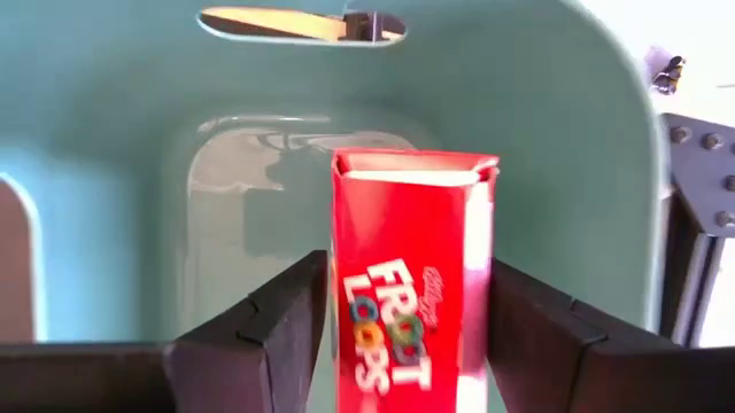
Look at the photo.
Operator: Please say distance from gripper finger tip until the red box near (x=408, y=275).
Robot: About 0.030 m.
